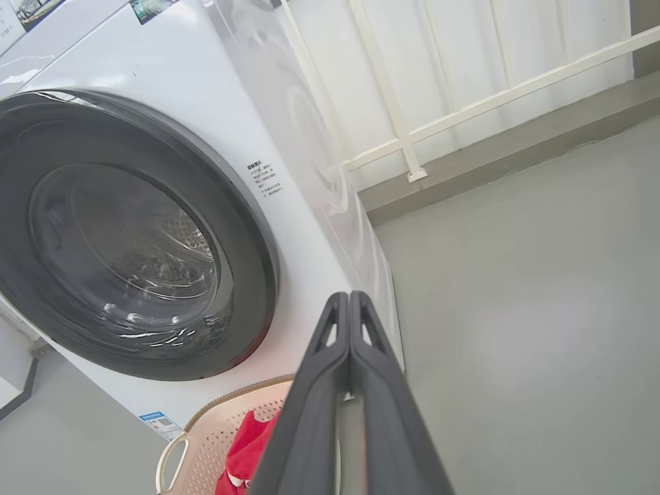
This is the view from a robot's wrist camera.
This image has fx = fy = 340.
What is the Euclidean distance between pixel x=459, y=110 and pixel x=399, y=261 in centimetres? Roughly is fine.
62
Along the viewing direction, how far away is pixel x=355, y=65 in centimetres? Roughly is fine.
126
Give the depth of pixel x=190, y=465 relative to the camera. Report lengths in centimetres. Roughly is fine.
59
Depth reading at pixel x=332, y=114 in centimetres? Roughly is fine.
131
